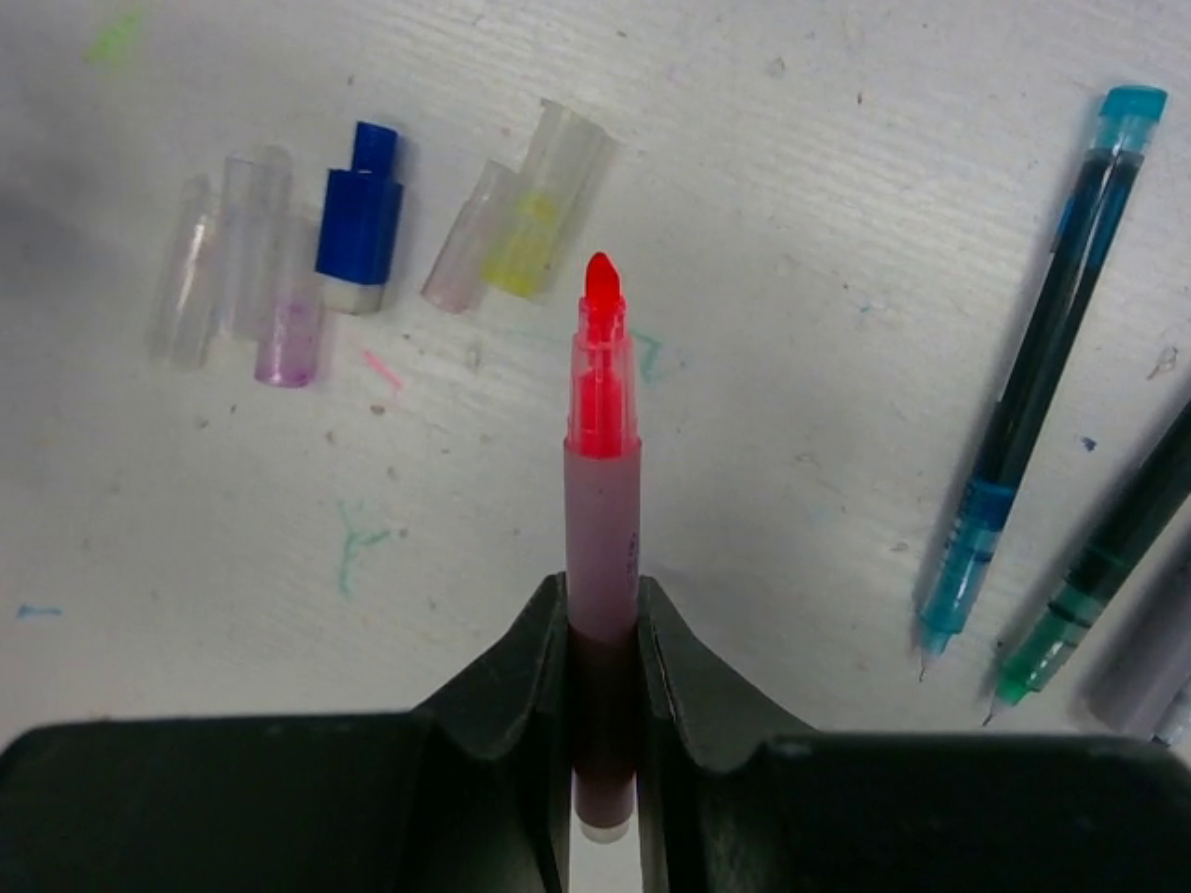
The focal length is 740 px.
please estimate depth for the blue cap at (361, 209)
Give it in centimeters. Digits only.
15.4
Not the length, the width: how wide is the blue cap at (361, 209)? Give it in centimeters. Digits only.
1.5
Okay, and how long is the blue cap at (361, 209)? Give it in centimeters. Digits only.
3.3
I want to know how far the pen at (1130, 110) is from the camera. Give it in centimeters. Digits only.
12.9
